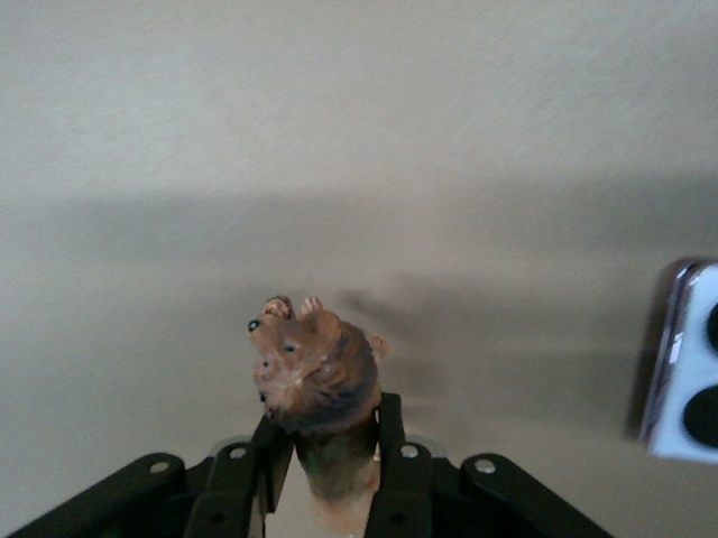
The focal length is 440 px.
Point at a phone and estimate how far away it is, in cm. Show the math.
Position in the image: (686, 374)
Endpoints: (678, 274), (678, 458)
Apparent size = 458 - 274 = 184 px
Real size: about 7.8 cm
Depth = focal length * real size / apparent size = 440 * 7.8 / 184 = 18.7 cm
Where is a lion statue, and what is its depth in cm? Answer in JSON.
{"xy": [319, 387], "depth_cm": 11.2}
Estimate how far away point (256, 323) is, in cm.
11.6
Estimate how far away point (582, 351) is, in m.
0.193
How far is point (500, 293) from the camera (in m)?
0.191
